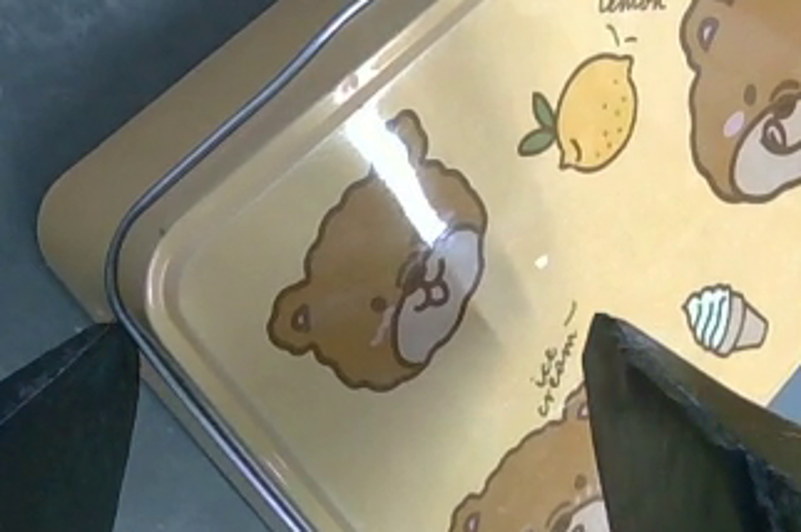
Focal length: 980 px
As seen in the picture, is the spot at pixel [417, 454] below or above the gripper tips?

The spot at pixel [417, 454] appears below the gripper tips in the picture.

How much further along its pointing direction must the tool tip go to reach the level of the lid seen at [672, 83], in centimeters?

That'd be 5 centimeters.

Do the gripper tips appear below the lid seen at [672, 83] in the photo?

Yes.

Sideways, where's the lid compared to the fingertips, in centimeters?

Estimate: 6 centimeters right.

